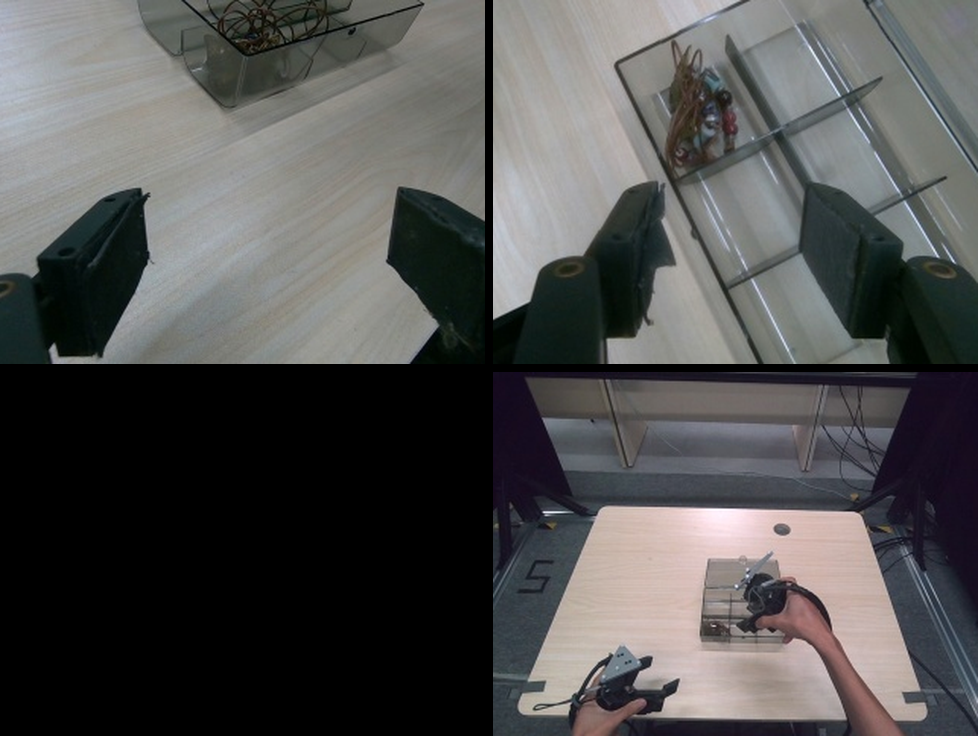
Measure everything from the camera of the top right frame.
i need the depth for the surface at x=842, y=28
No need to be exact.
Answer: ~215 mm
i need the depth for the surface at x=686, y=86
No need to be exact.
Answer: ~174 mm
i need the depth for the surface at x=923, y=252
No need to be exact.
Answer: ~194 mm
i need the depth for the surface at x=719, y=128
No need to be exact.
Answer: ~185 mm
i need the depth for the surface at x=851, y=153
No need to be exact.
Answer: ~201 mm
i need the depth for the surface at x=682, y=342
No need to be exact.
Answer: ~184 mm
